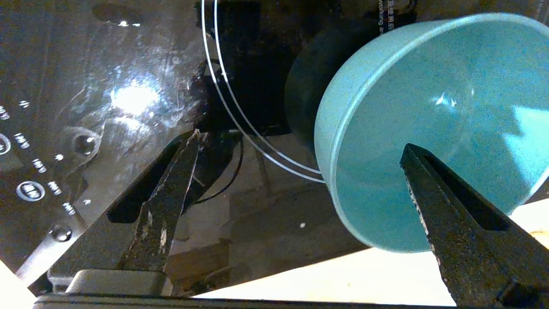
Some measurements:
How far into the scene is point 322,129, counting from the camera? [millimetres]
It's about 130 mm away.
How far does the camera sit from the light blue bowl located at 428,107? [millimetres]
Estimated at 167 mm.
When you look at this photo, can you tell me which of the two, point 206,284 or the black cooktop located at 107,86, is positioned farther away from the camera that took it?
Point 206,284, I'd say.
